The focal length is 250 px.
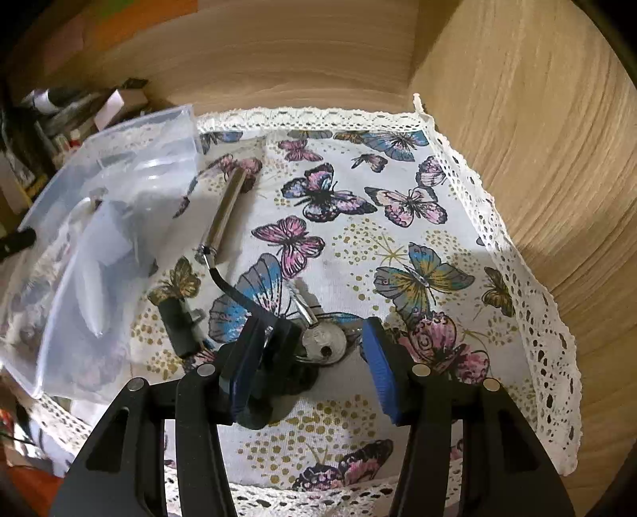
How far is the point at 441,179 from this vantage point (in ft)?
0.731

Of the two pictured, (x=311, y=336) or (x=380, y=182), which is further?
(x=380, y=182)

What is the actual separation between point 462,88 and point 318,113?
0.181m

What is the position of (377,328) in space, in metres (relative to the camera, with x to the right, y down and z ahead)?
(0.029, 0.028, 0.103)

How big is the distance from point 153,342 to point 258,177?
0.174 meters

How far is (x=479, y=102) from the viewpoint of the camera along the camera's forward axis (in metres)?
0.146

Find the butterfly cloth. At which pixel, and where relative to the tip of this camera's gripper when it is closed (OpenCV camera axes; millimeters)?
(398, 247), offset (64, -49, 49)

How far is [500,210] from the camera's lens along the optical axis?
150 mm

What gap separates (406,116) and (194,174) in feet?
0.900

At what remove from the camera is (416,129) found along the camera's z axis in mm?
260

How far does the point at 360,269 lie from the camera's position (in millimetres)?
167

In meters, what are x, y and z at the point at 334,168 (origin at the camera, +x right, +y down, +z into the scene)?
(0.022, -0.096, 0.233)

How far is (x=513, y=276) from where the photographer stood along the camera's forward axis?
5.38 inches

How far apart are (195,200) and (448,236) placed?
0.227 meters

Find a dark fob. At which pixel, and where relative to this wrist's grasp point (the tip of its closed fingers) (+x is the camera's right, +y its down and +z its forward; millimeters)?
(275, 374), offset (-19, 18, -16)

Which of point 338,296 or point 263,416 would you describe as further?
point 338,296

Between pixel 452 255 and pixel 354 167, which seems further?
pixel 354 167

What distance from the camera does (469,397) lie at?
2.42 inches

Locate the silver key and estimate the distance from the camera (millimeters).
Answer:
(323, 341), 133 millimeters

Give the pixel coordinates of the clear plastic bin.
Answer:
(120, 167)

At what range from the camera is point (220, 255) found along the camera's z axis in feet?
0.570

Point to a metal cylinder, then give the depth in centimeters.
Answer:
[225, 211], 18.9 centimeters
